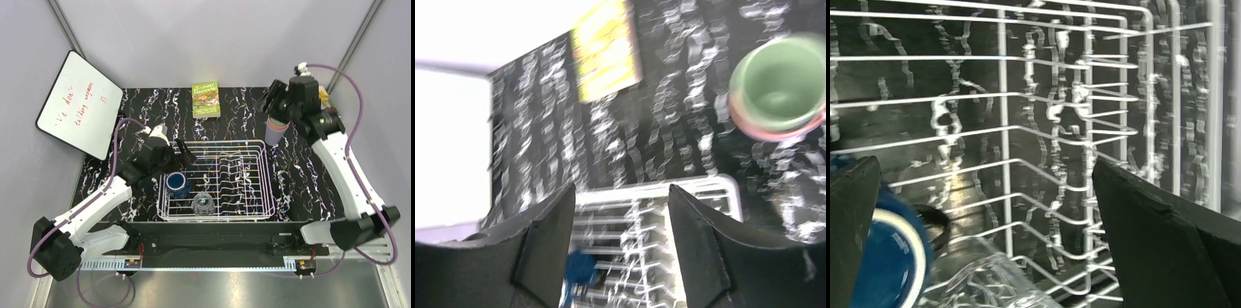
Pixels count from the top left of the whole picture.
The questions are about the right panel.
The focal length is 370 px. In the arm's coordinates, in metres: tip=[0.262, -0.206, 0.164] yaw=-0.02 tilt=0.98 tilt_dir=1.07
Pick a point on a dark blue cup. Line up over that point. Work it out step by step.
Dark blue cup: at (886, 267)
Going straight down, the gripper lands at: (871, 136)
Offset right in the image ≈ -0.024 m (as if seen from straight overhead; perspective puts the point's pixel right of the landing spot)
Offset up in the image ≈ -0.054 m
Image right, in the arm's axes = (cos(yaw), sin(yaw)) = (cos(-0.02), sin(-0.02)) = (1.000, -0.020)
Image up, in the arm's axes = (-sin(yaw), cos(yaw)) = (0.020, 1.000)
Move = offset right × image right + offset up × image up = -0.024 × (1.000, -0.020) + (-0.054) × (0.020, 1.000) = (-0.025, -0.054) m
Goal = tip + move = (0.262, -0.206) + (-0.025, -0.054) = (0.237, -0.260) m
Distance to move = √((-0.025)² + (-0.054)²) = 0.060 m
Lined up before moving (within 0.02 m)? 0.060 ≥ 0.02, so no
